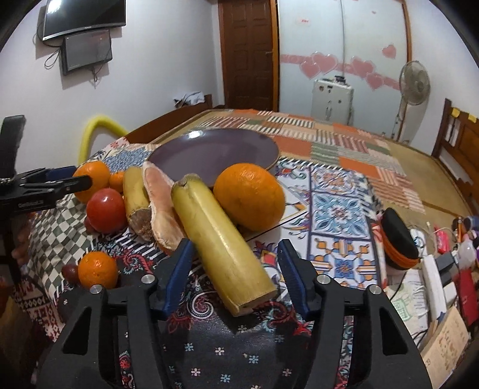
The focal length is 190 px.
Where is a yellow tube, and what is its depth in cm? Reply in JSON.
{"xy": [100, 120], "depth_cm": 100.4}
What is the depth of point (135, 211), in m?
0.146
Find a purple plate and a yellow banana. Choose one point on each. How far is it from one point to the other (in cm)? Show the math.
Purple plate: at (205, 153), depth ≈ 29.0 cm
Yellow banana: at (240, 280), depth ≈ 9.8 cm
Offset in the image plane ≈ 12.9 cm
Depth offset = 29.0 - 9.8 = 19.2 cm
Total distance = sqrt(offset in the image plane^2 + depth offset^2) = sqrt(12.9^2 + 19.2^2) = 23.1 cm
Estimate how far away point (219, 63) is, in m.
2.261
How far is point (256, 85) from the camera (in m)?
2.314
